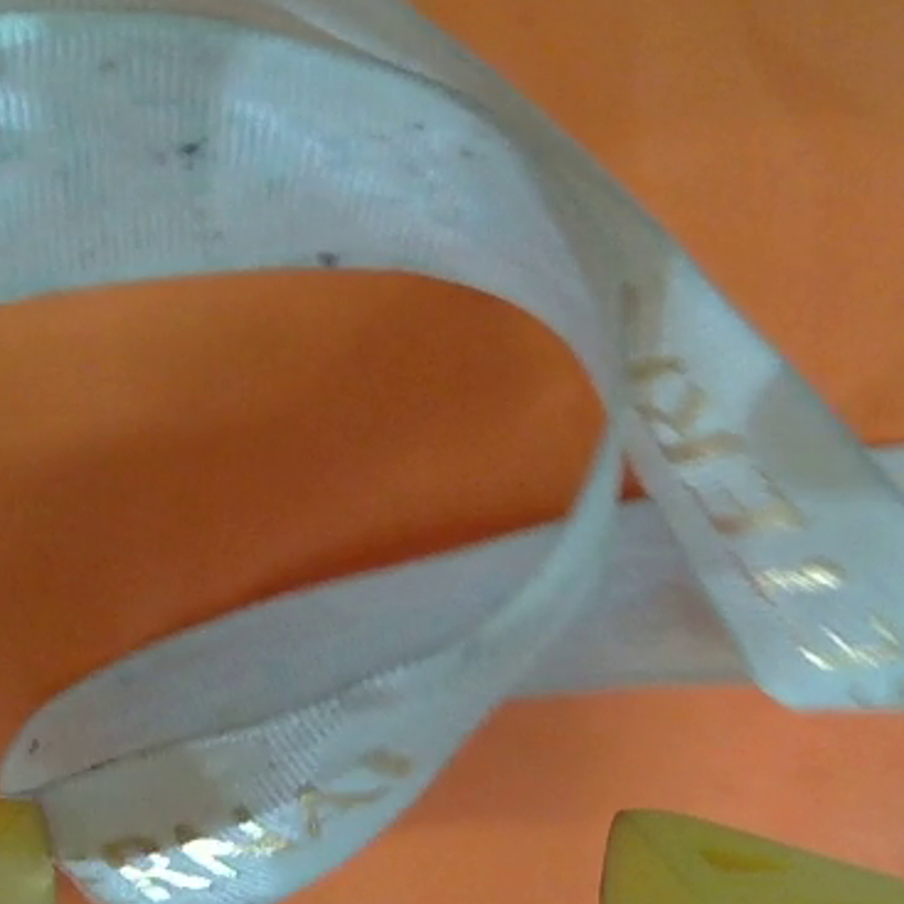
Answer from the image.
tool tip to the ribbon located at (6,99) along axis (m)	0.016
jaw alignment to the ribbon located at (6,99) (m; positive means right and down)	[-0.027, -0.067]
